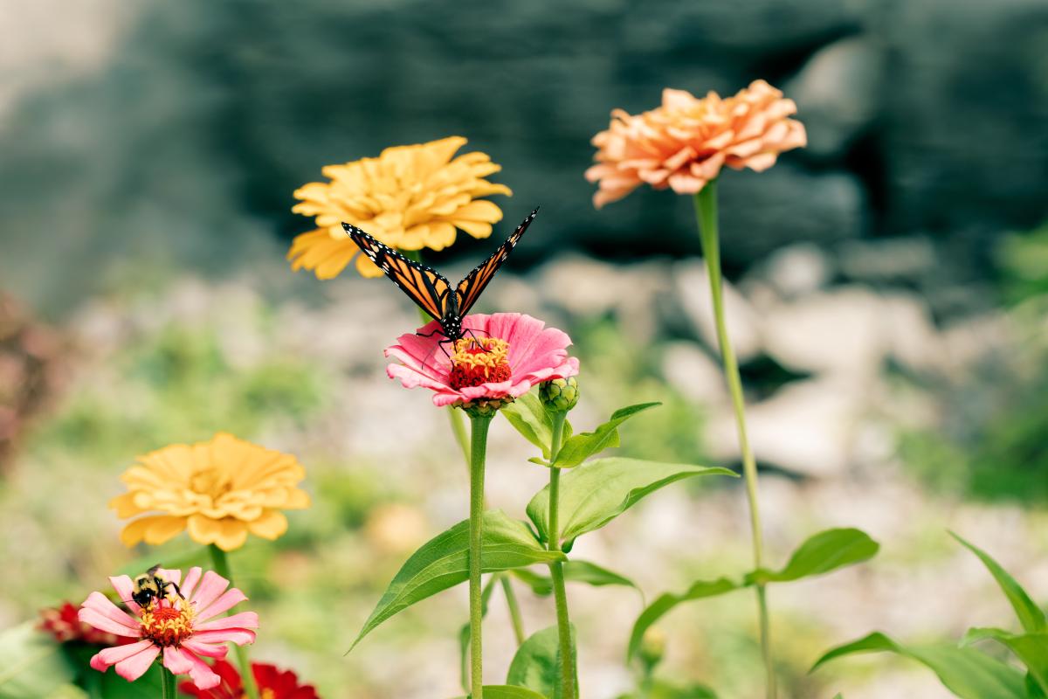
1. Order the yellow zinnia flower seen at (396, 204) and the pointed leaf seen at (455, 564) by distance to the camera: which is closest? Answer in a sentence.
When the yellow zinnia flower seen at (396, 204) and the pointed leaf seen at (455, 564) are compared by distance to the camera, the closer is the pointed leaf.
2. Check whether the distance from the camera to the spot at pixel (205, 505) is below 30 centimetres.
no
3. For the log: distance between the pointed leaf seen at (455, 564) and the spot at pixel (186, 467)? Measure in cm. Answer in a sentence.
The straight-line distance between the pointed leaf seen at (455, 564) and the spot at pixel (186, 467) is 14.3 centimetres.
4. Between the yellow zinnia flower seen at (396, 204) and the spot at pixel (413, 183), what's the distance? Measure in cm. Answer in a sentence.
From the yellow zinnia flower seen at (396, 204) to the spot at pixel (413, 183) it is 1.8 centimetres.
5. The spot at pixel (674, 134) is less than 200 centimetres from camera, true?
yes
